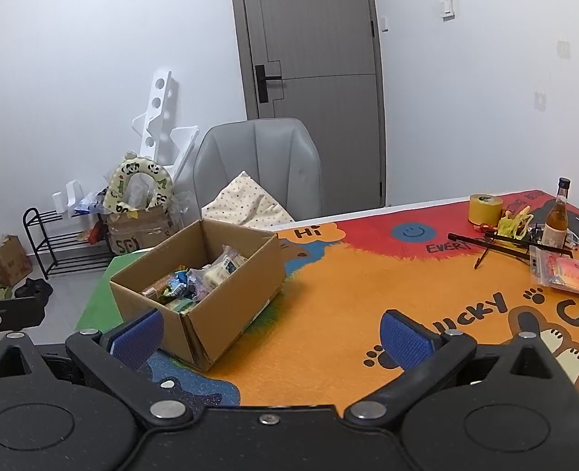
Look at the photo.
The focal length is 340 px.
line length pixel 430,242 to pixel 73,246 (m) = 2.33
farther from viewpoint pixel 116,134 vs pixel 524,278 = pixel 116,134
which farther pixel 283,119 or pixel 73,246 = pixel 73,246
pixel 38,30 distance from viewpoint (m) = 1.48
